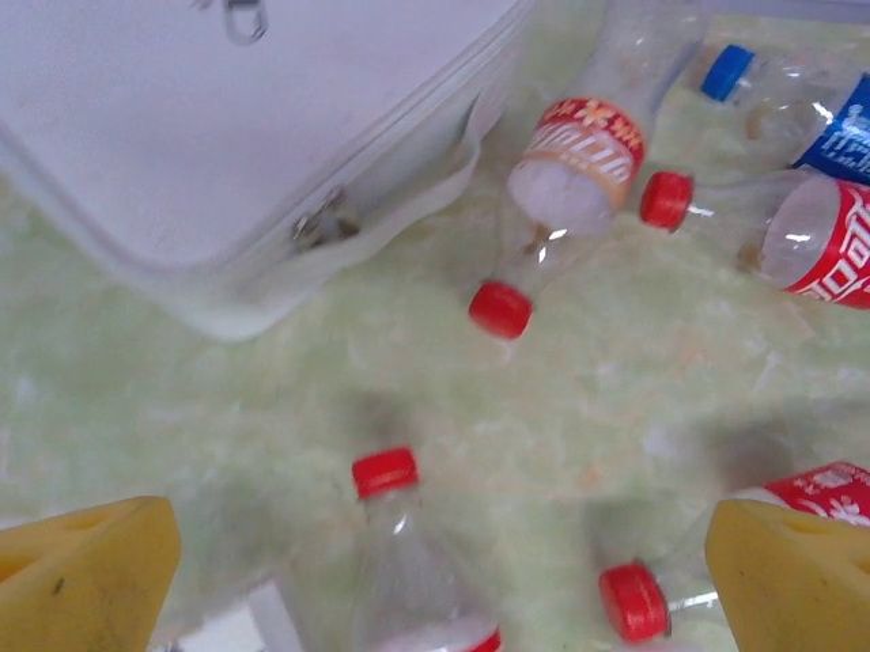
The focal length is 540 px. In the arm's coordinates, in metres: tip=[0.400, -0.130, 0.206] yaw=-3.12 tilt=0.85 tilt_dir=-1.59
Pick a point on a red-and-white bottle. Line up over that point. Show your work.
Red-and-white bottle: pixel (793, 224)
Where the gripper would land: (425, 505)
Error right in the image ≈ 0.184 m
Error up in the image ≈ 0.138 m
Image right, in the arm's axes = (cos(yaw), sin(yaw)) = (cos(-3.12), sin(-3.12)) = (-1.000, -0.022)
Image up, in the arm's axes = (-sin(yaw), cos(yaw)) = (0.022, -1.000)
Move = error right × image right + error up × image up = 0.184 × (-1.000, -0.022) + 0.138 × (0.022, -1.000) = (-0.181, -0.142) m
Goal = tip + move = (0.400, -0.130) + (-0.181, -0.142) = (0.219, -0.272) m
Distance to move = √((-0.181)² + (-0.142)²) = 0.230 m
Already lined up (within 0.02 m)? 0.230 ≥ 0.02, so no
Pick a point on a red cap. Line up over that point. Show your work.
Red cap: pixel (632, 598)
Where the gripper would land: (425, 505)
Error right in the image ≈ 0.087 m
Error up in the image ≈ -0.037 m
Image right, in the arm's axes = (cos(yaw), sin(yaw)) = (cos(-3.12), sin(-3.12)) = (-1.000, -0.022)
Image up, in the arm's axes = (-sin(yaw), cos(yaw)) = (0.022, -1.000)
Move = error right × image right + error up × image up = 0.087 × (-1.000, -0.022) + (-0.037) × (0.022, -1.000) = (-0.088, 0.035) m
Goal = tip + move = (0.400, -0.130) + (-0.088, 0.035) = (0.312, -0.095) m
Distance to move = √((-0.088)² + 0.035²) = 0.095 m
Already lined up (within 0.02 m)? 0.095 ≥ 0.02, so no
